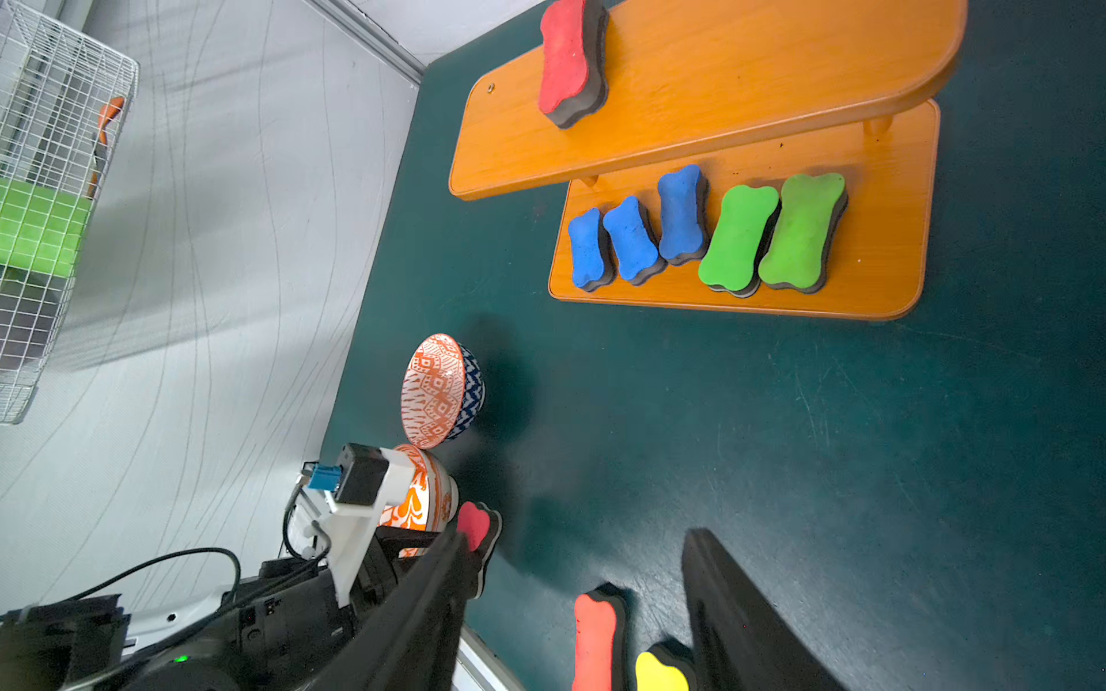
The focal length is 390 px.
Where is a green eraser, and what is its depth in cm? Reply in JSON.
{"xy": [815, 200], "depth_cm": 25.2}
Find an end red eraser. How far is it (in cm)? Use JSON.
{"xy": [570, 46], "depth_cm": 21.8}
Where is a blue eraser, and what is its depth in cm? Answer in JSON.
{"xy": [628, 219], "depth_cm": 33.8}
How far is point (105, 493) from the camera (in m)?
0.53
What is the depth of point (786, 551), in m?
0.24
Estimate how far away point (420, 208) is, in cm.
64.5
